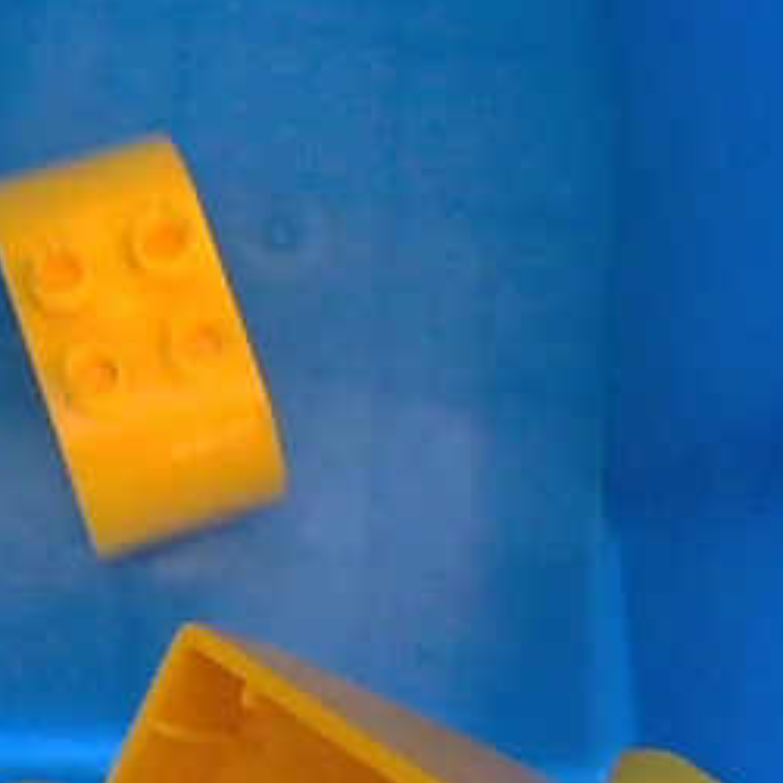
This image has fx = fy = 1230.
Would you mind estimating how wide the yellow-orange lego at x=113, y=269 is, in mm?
30
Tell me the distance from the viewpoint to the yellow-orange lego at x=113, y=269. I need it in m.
0.181
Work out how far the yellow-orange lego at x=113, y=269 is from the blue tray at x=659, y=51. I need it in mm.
111
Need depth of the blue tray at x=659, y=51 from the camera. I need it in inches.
8.8
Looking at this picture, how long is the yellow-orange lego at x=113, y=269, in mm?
60
